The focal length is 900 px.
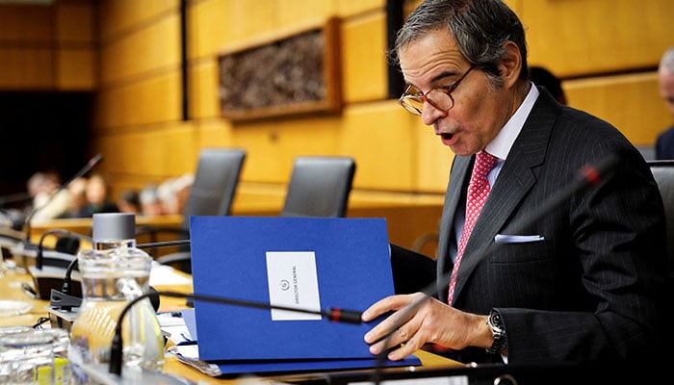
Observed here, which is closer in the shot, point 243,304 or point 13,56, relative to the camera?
point 243,304

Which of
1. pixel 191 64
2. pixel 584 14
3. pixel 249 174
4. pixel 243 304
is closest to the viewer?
pixel 243 304

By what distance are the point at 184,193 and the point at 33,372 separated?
493 centimetres

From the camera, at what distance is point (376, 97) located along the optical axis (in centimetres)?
543

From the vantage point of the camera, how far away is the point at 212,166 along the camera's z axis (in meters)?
4.24

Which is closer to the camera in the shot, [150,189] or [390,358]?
[390,358]

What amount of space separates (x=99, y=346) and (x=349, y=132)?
4.56 metres

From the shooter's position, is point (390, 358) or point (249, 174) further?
point (249, 174)

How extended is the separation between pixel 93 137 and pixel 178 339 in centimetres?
1138

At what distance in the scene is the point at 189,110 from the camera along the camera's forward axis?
8617mm

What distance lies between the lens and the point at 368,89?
5508 mm

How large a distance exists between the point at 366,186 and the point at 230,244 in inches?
164

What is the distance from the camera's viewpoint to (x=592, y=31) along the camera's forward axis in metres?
3.87

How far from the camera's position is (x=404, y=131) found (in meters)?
5.19

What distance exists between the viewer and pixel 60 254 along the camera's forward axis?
265 cm

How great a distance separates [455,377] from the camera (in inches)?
45.8

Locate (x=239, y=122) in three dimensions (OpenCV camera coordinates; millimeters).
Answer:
(-808, -577, 7410)

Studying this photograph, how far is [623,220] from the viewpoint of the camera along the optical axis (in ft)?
5.00

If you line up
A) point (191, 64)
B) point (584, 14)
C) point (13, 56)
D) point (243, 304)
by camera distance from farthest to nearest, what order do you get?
point (13, 56) > point (191, 64) > point (584, 14) > point (243, 304)

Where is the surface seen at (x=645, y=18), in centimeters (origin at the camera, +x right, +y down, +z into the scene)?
(124, -70, 360)

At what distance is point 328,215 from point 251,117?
4.04 metres

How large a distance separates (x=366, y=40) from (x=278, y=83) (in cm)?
120

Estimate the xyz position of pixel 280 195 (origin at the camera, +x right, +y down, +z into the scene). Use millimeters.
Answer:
(-422, 25, 6723)
